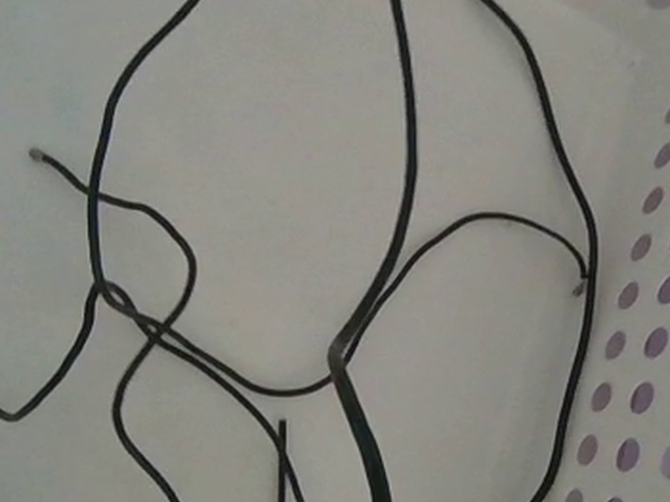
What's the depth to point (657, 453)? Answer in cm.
Approximately 16.9 centimeters.

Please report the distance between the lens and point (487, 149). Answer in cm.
21.9 centimeters or so.

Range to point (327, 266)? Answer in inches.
The depth is 7.8 inches.

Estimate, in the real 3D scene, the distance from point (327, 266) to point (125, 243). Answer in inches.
About 2.0 inches apart.

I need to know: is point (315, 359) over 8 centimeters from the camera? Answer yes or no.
Yes.

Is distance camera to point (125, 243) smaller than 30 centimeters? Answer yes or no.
Yes.

